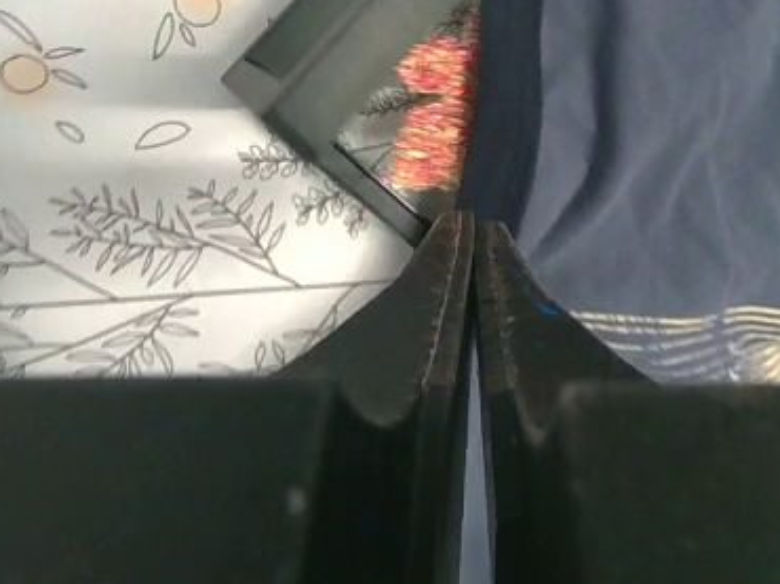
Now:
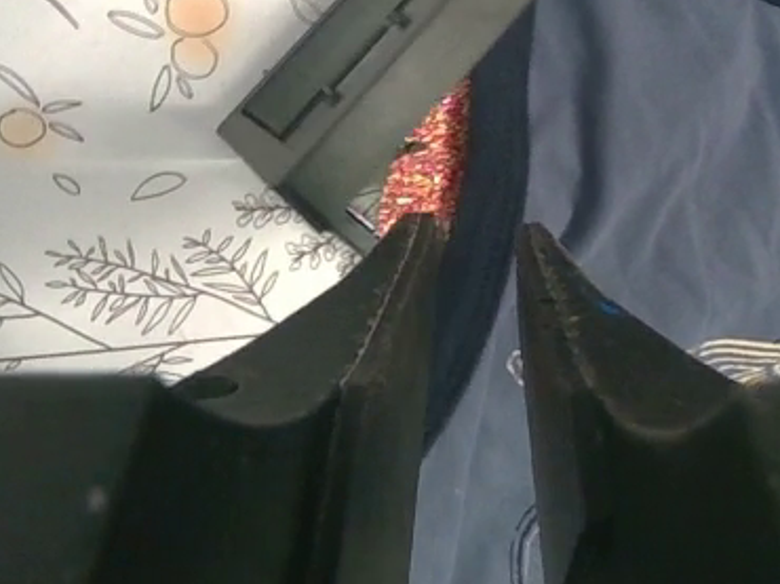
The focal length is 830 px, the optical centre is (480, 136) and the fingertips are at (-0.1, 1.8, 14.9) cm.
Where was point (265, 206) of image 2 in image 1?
[271, 157]
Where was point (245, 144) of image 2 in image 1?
[243, 87]
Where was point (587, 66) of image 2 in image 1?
[602, 19]
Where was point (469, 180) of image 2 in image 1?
[480, 131]
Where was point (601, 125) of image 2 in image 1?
[617, 79]
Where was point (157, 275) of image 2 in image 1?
[161, 225]
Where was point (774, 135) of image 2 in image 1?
out of view
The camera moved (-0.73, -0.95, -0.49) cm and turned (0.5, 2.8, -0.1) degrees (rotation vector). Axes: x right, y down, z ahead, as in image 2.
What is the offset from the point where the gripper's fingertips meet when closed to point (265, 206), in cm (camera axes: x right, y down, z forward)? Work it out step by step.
Match in image 1: (271, 157)
Lens distortion: small
Corrected for the turn = (271, 157) rotated by (-0.5, -2.8, 0.1) degrees = (227, 164)
Disparity in y = 164 - 206 = -42 px
Pixels from centre = 164 - 136 = 28 px
Depth = (focal length × move down - pixels from centre × move ahead) / disparity = (830 × (-0.95) - 28 × (-0.49)) / (-42) = (-788.5 - (-13.72)) / (-42) = -774.78 / (-42) = 18.4 cm
Right of the camera = (x - centre x) × depth / focal length = (265 - 480) × 18.4 / 830 = -4.8 cm
Down from the camera = (y - centre y) × depth / focal length = (206 - 136) × 18.4 / 830 = 1.6 cm
From the fingertips = (right, down, depth) - fingertips = (-4.8, 1.6, 18.4) - (-0.1, 1.8, 14.9) = (-4.7, -0.2, 3.5) cm
Would the fingertips close on that exact spot? no
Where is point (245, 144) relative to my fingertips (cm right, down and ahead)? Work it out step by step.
Match in image 1: (243, 87)
Lens distortion: small
Corrected for the turn = (243, 87) rotated by (-0.5, -2.8, 0.1) degrees = (199, 93)
Disparity in y = 93 - 144 = -51 px
Pixels from centre = 93 - 136 = -43 px
Depth = (focal length × move down - pixels from centre × move ahead) / disparity = (830 × (-0.95) - (-43) × (-0.49)) / (-51) = (-788.5 - 21.07) / (-51) = -809.57 / (-51) = 15.9 cm
Right of the camera = (x - centre x) × depth / focal length = (245 - 480) × 15.9 / 830 = -4.5 cm
Down from the camera = (y - centre y) × depth / focal length = (144 - 136) × 15.9 / 830 = 0.2 cm
From the fingertips = (right, down, depth) - fingertips = (-4.5, 0.2, 15.9) - (-0.1, 1.8, 14.9) = (-4.4, -1.6, 1.0) cm
Would the fingertips close on that exact spot? no
